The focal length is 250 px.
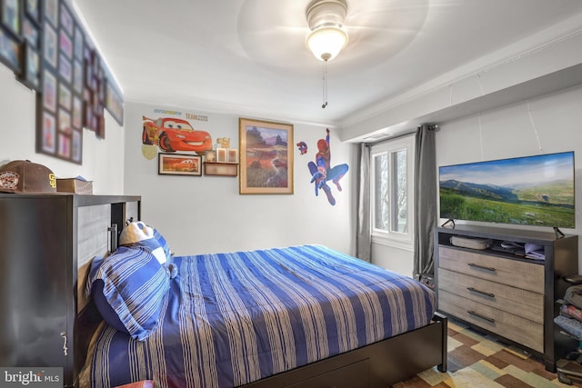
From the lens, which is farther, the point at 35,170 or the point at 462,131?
the point at 462,131

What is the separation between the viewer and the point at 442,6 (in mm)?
1655

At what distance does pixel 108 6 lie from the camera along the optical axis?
5.43 feet

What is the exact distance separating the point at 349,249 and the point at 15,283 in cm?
412

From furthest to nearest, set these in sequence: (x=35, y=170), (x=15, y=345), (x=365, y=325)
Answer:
1. (x=365, y=325)
2. (x=35, y=170)
3. (x=15, y=345)

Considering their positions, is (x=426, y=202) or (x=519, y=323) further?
(x=426, y=202)

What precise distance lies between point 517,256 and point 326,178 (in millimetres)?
2604

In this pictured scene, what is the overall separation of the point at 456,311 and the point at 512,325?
488 millimetres

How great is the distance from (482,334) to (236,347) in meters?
2.42

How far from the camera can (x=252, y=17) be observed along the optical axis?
5.73 ft

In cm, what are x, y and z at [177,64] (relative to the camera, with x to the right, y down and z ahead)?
(-108, -123, 240)

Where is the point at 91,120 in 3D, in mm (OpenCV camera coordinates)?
(-1564, -577, 1969)

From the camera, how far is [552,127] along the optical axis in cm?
220

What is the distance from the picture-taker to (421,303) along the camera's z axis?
1.78m

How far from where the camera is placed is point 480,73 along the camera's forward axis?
2.28 metres

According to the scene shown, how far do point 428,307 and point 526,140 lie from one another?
1908mm

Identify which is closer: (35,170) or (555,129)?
(35,170)

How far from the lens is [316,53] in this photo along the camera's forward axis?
1.86m

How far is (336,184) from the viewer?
169 inches

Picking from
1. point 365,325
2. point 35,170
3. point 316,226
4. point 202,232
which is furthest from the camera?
point 316,226

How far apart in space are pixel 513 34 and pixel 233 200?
327 centimetres

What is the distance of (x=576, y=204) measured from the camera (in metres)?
2.07

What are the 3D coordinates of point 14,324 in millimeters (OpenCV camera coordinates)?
(-943, 446, 856)
